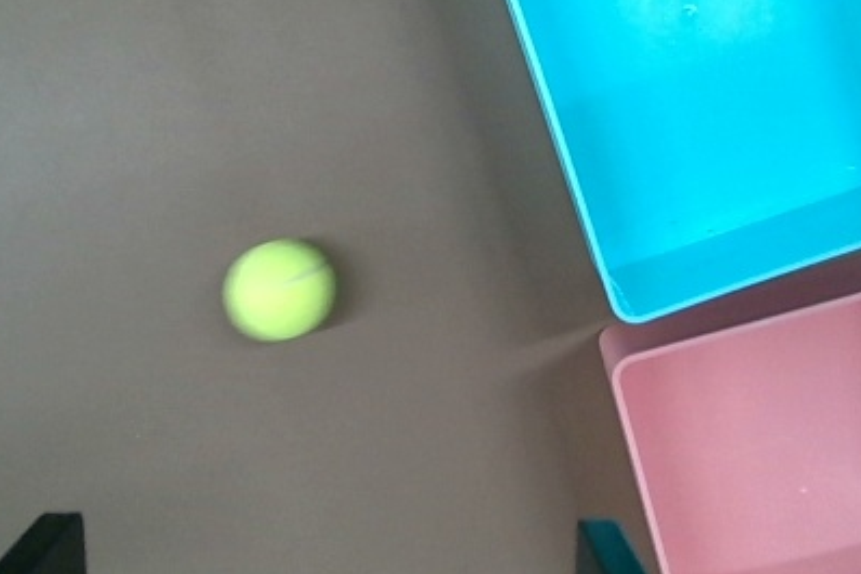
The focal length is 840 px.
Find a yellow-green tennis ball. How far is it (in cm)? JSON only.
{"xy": [280, 289], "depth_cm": 54.7}
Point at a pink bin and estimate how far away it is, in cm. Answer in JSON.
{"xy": [846, 455], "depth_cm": 58.5}
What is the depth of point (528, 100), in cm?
56.7
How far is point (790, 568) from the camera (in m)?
0.597
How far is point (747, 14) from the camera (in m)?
0.553
